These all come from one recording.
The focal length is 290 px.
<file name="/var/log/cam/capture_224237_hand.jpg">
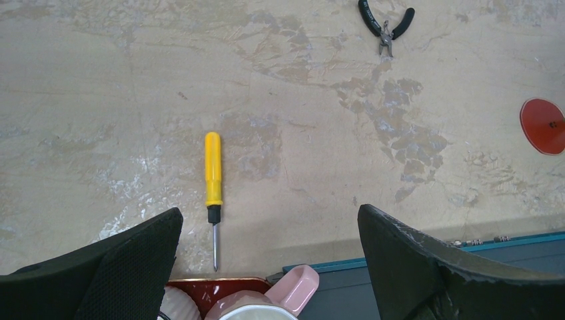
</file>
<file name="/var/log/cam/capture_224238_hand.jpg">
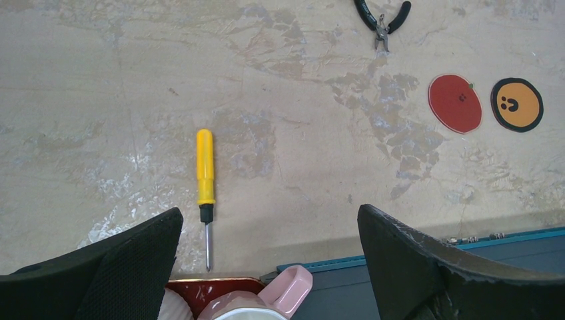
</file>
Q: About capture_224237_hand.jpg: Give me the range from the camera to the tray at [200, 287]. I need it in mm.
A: 284 millimetres
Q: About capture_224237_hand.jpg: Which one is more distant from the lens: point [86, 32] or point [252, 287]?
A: point [86, 32]
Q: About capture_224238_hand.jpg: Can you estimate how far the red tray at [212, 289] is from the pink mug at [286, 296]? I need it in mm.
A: 106 millimetres
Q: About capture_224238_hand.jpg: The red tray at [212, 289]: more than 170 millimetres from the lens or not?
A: yes
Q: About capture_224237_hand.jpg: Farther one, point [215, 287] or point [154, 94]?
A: point [154, 94]
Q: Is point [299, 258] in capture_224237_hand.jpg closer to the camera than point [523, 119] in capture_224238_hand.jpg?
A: yes
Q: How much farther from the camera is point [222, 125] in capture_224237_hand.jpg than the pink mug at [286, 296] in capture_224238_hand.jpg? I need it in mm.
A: 126 millimetres
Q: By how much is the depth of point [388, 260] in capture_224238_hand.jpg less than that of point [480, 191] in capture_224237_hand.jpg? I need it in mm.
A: 269 millimetres
